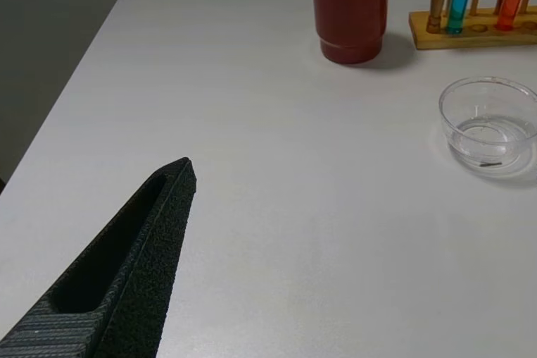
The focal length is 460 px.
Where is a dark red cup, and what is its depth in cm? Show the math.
Position in the image: (350, 4)
Endpoints: (315, 12), (387, 5)
Size in pixels = sqrt((387 - 315)^2 + (12 - 5)^2) = 72 px
True size ≈ 7.4 cm
Depth = focal length * true size / size in pixels = 460 * 7.4 / 72 = 47.3 cm
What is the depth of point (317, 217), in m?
0.359
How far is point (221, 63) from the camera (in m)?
0.506
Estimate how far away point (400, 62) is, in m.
0.492
